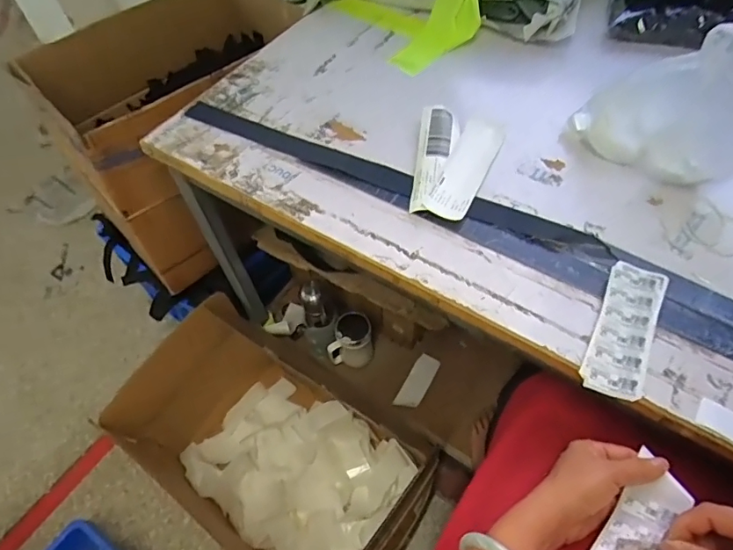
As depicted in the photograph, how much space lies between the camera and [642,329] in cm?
51.1

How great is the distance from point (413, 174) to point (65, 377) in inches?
46.04

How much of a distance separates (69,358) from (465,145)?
1.261 m

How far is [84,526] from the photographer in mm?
1002

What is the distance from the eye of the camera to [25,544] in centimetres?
111.3

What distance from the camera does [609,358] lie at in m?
0.499

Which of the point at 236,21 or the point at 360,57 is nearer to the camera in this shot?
the point at 360,57

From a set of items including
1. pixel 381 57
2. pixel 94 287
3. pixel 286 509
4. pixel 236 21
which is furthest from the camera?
pixel 94 287

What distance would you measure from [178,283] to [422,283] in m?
0.663

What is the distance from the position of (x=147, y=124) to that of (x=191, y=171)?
0.515 ft

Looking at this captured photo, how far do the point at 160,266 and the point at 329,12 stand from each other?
59.1 centimetres

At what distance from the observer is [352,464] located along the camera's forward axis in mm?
1096

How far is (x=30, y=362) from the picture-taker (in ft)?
4.476

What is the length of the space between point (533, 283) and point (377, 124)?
1.097ft

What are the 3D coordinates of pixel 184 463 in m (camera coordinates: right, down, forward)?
(-0.419, 0.434, 1.144)

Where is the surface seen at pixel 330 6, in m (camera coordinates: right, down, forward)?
(-0.067, -0.493, 0.914)

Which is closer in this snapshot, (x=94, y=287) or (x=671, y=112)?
(x=671, y=112)

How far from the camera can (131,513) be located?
115.0cm

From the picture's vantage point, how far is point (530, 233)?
601 millimetres

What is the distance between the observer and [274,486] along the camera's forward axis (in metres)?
1.069

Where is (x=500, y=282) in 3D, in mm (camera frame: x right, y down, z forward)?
(153, 9, 566)

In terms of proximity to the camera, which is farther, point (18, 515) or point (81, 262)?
point (81, 262)

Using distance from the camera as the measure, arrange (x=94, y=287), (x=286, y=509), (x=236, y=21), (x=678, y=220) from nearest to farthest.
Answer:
(x=678, y=220)
(x=286, y=509)
(x=236, y=21)
(x=94, y=287)
